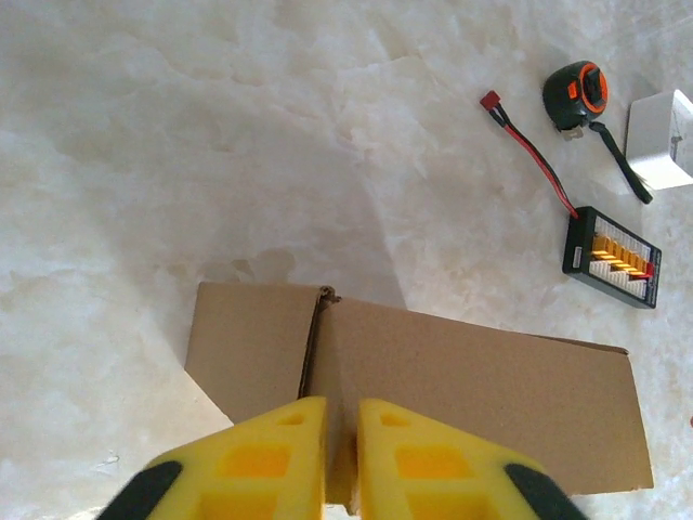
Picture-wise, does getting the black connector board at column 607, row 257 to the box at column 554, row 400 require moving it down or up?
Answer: down
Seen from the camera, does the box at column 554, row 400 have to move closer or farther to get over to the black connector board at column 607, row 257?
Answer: farther
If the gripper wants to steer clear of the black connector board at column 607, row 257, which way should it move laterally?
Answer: left
